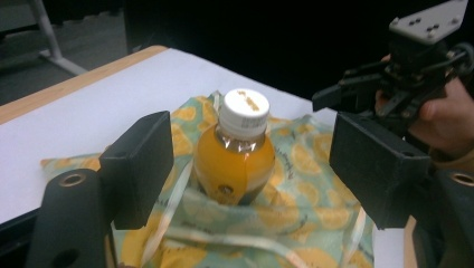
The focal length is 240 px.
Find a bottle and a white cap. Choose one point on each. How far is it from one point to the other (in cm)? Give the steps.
Bottle: at (234, 153), depth ≈ 15.7 cm
White cap: at (246, 105), depth ≈ 14.7 cm
Offset across the image ≈ 3.1 cm
Depth offset = 15.7 - 14.7 = 1.0 cm
Straight-line distance = sqrt(offset across the image^2 + depth offset^2) = sqrt(3.1^2 + 1.0^2) = 3.3 cm
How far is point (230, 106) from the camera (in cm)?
14.3
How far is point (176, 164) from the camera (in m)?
0.197
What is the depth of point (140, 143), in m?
0.077
